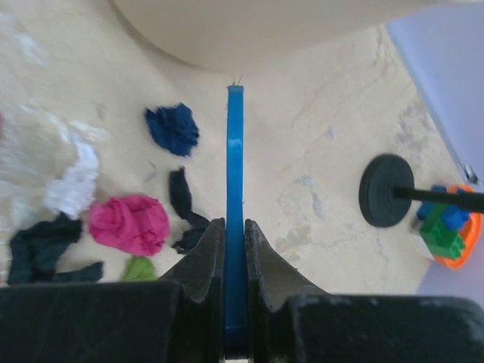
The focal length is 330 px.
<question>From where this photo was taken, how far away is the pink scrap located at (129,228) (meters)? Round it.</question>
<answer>Approximately 0.28 m.</answer>
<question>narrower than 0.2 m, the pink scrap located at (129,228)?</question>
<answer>yes</answer>
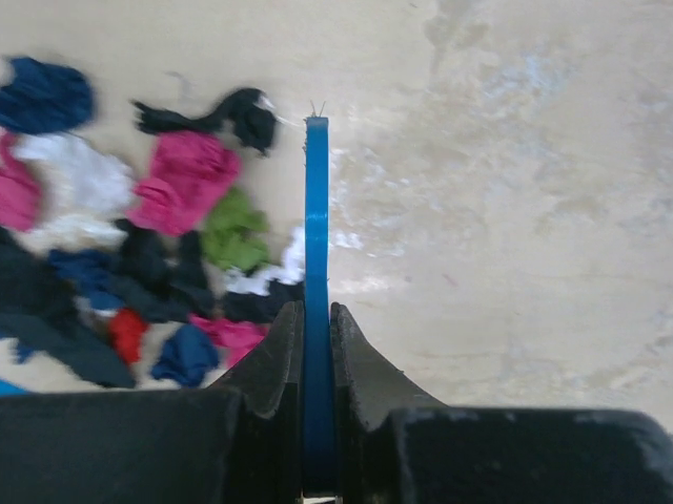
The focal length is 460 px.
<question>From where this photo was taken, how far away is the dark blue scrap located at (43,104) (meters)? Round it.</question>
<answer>Approximately 0.26 m.</answer>
